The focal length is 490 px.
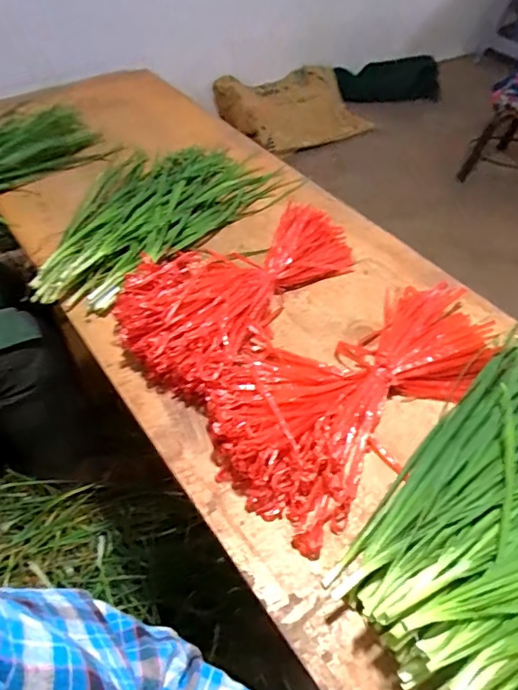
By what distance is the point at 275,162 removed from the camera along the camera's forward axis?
84.4 cm

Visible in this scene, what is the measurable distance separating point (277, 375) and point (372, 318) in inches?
6.78

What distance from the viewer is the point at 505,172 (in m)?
1.843

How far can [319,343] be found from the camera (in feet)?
1.956

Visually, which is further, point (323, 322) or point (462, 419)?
point (323, 322)

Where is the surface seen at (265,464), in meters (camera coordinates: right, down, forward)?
(0.006, 0.108, 0.442)

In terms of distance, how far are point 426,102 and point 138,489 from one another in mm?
2161

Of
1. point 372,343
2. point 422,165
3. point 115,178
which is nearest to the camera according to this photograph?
point 372,343

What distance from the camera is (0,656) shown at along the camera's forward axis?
0.195m

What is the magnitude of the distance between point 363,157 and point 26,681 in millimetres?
1965

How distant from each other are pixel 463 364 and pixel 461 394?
0.034m

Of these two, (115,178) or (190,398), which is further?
(115,178)

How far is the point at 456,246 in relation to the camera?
1617mm

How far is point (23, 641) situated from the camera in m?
0.210

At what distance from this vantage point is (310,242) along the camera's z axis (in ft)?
2.132

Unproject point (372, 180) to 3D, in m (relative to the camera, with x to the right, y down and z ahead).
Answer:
(0.418, -0.605, 1.804)

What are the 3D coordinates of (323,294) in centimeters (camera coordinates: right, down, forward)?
(8.5, -6.7, 64.8)

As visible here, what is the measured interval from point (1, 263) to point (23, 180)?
0.327 meters

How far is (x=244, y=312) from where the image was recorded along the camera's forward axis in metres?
0.572

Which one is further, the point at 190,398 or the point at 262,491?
the point at 190,398

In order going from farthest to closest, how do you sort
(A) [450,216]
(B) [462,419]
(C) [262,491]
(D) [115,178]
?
(A) [450,216] → (D) [115,178] → (B) [462,419] → (C) [262,491]

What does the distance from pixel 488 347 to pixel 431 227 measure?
1.231 meters

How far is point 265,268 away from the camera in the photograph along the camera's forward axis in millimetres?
619
